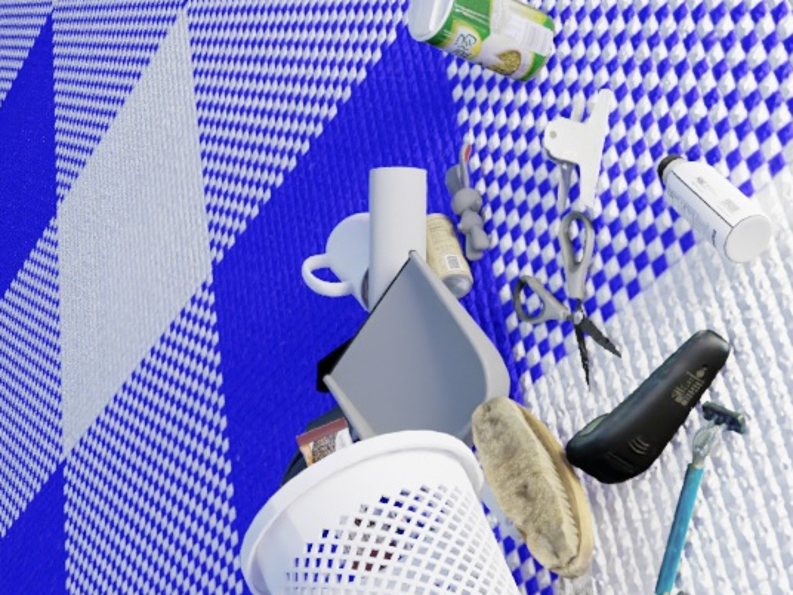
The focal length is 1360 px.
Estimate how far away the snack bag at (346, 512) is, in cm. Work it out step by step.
Edge pixels: (373, 436), (372, 594)
True span across the view ~ 14.9 cm
Apparent span = sqrt((373 - 372)**2 + (594 - 436)**2) = 158 px
Depth = focal length * true span / apparent span = 1360 * 14.9 / 158 = 128.3 cm
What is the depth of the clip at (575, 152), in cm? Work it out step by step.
Edge pixels: (600, 89), (578, 210)
True span across the view ~ 10.3 cm
Apparent span = sqrt((600 - 578)**2 + (210 - 89)**2) = 123 px
Depth = focal length * true span / apparent span = 1360 * 10.3 / 123 = 113.9 cm
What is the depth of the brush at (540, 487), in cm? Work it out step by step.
Edge pixels: (490, 398), (584, 575)
True span across the view ~ 15.3 cm
Apparent span = sqrt((584 - 490)**2 + (575 - 398)**2) = 200 px
Depth = focal length * true span / apparent span = 1360 * 15.3 / 200 = 104.0 cm
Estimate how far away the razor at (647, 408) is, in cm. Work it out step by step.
Edge pixels: (579, 469), (729, 343)
True span across the view ~ 14.5 cm
Apparent span = sqrt((729 - 579)**2 + (469 - 343)**2) = 196 px
Depth = focal length * true span / apparent span = 1360 * 14.5 / 196 = 100.6 cm
